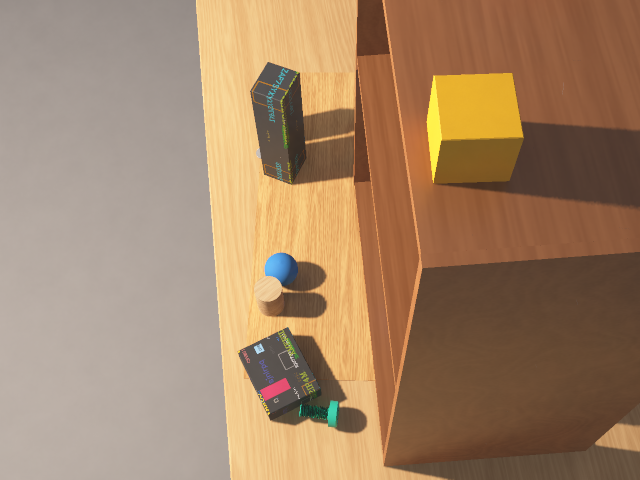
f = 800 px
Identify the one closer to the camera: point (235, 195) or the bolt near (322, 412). The bolt near (322, 412) sits closer.
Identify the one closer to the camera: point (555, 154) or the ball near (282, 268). Point (555, 154) sits closer.
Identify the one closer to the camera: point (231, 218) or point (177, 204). Point (231, 218) sits closer.
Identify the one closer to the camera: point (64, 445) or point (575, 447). Point (575, 447) sits closer.
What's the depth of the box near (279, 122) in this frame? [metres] 0.980 meters or so.
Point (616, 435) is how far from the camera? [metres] That's 0.932 meters.
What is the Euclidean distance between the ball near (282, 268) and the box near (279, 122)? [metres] ~0.180 meters
